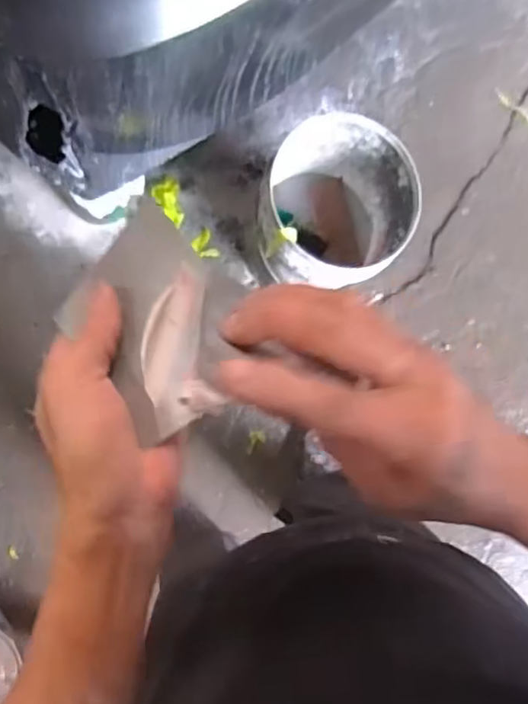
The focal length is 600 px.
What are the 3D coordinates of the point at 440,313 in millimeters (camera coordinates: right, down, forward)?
(411, -78, 1485)

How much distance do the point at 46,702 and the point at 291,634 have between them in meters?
0.141

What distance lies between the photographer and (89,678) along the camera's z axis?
30.0cm

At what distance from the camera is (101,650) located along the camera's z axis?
30.3cm

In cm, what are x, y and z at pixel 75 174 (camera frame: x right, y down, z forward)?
(-31.2, -28.2, 102.4)

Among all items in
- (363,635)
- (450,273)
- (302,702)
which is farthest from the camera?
(450,273)

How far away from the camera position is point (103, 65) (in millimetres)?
750

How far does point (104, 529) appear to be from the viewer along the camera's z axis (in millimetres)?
295

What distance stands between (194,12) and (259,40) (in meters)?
0.138

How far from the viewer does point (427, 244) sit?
4.895 ft

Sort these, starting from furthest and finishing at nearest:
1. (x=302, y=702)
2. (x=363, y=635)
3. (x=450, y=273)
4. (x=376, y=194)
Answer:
(x=450, y=273) → (x=376, y=194) → (x=363, y=635) → (x=302, y=702)

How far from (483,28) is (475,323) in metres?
0.724

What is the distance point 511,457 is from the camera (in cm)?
29.3

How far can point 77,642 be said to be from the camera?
297 mm

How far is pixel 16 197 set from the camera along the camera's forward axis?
1.357 m

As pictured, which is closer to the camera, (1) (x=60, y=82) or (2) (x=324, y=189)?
(1) (x=60, y=82)

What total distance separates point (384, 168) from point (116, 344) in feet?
3.422

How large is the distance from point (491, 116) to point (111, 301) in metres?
1.523

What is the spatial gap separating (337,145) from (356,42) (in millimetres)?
392

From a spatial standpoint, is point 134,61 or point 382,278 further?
point 382,278

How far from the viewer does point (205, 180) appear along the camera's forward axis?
1.443 meters

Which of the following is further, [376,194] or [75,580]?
[376,194]

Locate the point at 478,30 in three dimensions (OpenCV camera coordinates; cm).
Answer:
(51.3, -75.7, 163.5)
